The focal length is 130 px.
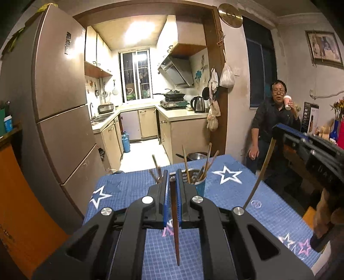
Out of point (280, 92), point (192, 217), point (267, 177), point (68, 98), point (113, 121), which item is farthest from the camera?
point (113, 121)

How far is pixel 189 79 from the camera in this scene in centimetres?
194.3

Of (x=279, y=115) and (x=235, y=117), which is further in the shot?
(x=235, y=117)

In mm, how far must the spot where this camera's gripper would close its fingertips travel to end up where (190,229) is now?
323

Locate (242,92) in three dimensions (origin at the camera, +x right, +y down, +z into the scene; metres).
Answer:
(0.788, -0.567, 1.264)

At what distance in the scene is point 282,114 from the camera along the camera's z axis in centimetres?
98.9

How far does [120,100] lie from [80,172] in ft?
8.841

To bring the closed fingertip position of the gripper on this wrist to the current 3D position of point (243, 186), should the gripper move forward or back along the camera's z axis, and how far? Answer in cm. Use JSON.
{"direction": "forward", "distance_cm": 35.7}

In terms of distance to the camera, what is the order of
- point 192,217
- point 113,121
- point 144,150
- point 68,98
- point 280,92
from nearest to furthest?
point 192,217 → point 68,98 → point 280,92 → point 113,121 → point 144,150

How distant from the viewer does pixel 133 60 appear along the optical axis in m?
2.768

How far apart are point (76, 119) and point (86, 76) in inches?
75.56

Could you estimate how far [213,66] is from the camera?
4.089ft

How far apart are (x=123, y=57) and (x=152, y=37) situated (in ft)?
3.213

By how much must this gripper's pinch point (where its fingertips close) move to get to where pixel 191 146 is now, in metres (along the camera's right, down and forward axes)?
(0.234, 0.019, 1.560)

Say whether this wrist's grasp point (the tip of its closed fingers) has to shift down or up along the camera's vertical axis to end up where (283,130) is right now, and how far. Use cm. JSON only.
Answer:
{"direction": "up", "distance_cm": 4.9}

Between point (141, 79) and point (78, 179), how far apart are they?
3.030 m

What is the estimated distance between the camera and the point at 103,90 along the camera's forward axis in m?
2.717

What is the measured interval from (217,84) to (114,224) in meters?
1.413

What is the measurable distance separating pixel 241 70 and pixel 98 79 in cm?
295.0

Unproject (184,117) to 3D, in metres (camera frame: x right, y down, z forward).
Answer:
(0.134, -0.293, 1.513)

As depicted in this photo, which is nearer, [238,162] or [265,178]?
[238,162]

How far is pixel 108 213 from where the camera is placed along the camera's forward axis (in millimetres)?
63

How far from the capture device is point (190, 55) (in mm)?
1751

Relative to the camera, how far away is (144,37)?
2.084m

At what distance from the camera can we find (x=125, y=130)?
2836 mm

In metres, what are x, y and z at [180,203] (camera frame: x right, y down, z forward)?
(0.005, 0.040, 0.081)
